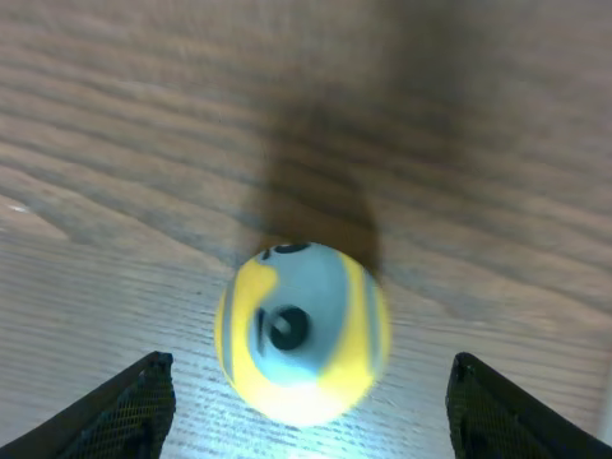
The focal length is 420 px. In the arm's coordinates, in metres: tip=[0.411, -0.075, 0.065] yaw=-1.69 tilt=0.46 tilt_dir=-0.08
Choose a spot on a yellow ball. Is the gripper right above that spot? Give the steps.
Yellow ball: at (302, 318)
Spot straight below the gripper: (301, 352)
Offset right in the picture ~ 0.000 m
Offset up in the picture ~ 0.009 m
Picture right, in the arm's axes = (cos(yaw), sin(yaw)) = (cos(-1.69), sin(-1.69)) = (-0.119, -0.993)
Picture up, in the arm's axes = (-sin(yaw), cos(yaw)) = (0.993, -0.119)
Move = offset right * picture right + offset up * picture up = 0.000 * (-0.119, -0.993) + 0.009 * (0.993, -0.119) = (0.009, -0.001) m
Target = tip + move = (0.411, -0.075) + (0.009, -0.001) = (0.420, -0.076) m
Distance to move = sqrt(0.009**2 + (-0.001)**2) = 0.009 m
Lined up (within 0.02 m)? 0.009 < 0.02, so yes
